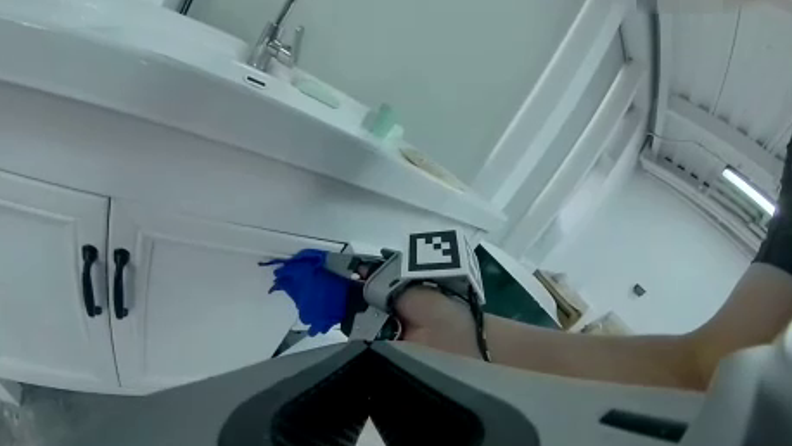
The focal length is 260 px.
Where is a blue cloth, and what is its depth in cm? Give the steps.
Pixel: (317, 291)
Edges: (288, 260), (340, 323)
Apparent size = √((340 − 288)² + (323 − 260)²) = 82 px
True size ≈ 10.7 cm
Distance from the camera = focal length × true size ÷ apparent size = 260 × 10.7 ÷ 82 = 33.9 cm
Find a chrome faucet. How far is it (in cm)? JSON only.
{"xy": [272, 47], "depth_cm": 50.9}
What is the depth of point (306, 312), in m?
0.32
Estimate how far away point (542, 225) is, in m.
2.26
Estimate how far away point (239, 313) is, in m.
0.37
